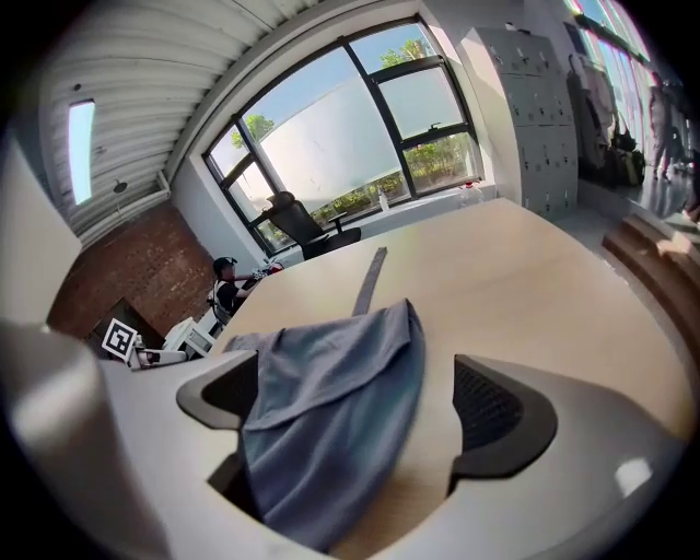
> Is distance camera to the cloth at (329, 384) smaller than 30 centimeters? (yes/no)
Yes
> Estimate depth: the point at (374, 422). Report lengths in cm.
I'd say 14.5 centimeters.
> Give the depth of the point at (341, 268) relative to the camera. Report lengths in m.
That's 0.460 meters.
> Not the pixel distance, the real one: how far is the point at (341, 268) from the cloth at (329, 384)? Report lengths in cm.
Roughly 31.7 centimeters.
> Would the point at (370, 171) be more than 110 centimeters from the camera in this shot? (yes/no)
Yes
